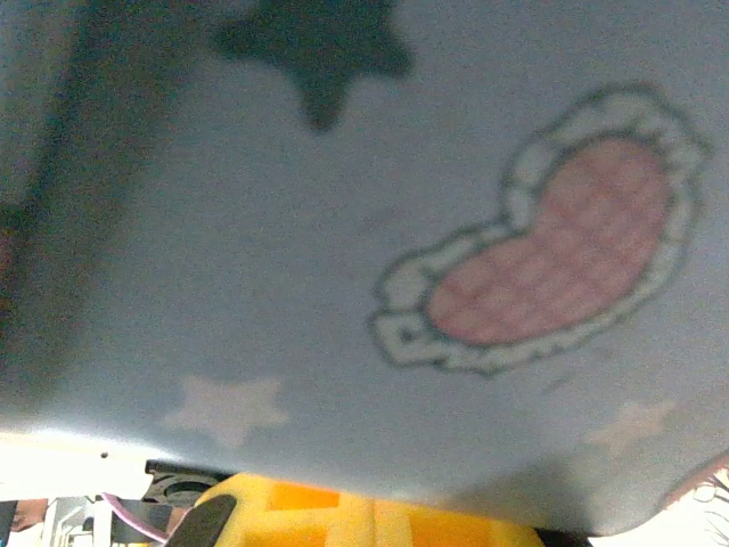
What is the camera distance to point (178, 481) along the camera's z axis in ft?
1.29

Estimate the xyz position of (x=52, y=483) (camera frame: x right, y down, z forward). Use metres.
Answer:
(-0.264, 0.176, 0.368)

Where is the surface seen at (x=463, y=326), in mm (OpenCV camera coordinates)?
(11, 6, 52)

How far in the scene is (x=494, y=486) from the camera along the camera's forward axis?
60 millimetres

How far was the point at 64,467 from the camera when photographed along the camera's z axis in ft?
1.20

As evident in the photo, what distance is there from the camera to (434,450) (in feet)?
0.19

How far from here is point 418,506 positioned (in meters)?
0.06

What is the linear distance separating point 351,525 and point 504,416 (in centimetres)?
2.4

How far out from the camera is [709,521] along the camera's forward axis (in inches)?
3.13

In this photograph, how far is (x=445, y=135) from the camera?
4.4 centimetres

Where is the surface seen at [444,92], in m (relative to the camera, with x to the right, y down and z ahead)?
(0.007, -0.017, 0.042)

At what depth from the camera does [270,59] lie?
0.04 meters

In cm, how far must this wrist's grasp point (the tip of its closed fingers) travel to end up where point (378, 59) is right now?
7.6

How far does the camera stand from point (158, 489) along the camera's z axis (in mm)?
388

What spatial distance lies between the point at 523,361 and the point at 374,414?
0.02 m

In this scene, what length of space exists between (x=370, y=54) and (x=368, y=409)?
0.04 meters

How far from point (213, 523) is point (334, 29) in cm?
6.1

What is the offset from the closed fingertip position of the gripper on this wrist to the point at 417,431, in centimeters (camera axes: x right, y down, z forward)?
(0.5, -1.6, -3.7)

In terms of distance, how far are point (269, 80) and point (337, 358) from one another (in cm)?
3.0
